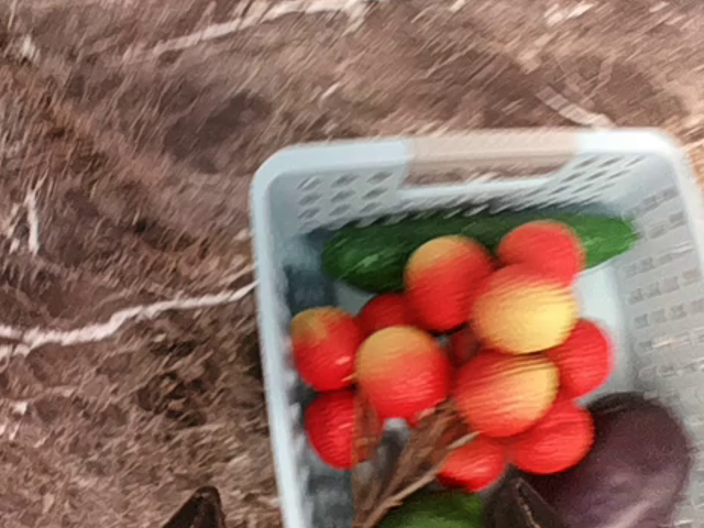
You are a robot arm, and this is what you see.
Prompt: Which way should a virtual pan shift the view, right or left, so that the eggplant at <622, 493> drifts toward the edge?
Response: left

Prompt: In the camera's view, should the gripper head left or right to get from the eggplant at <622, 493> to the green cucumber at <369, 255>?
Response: left

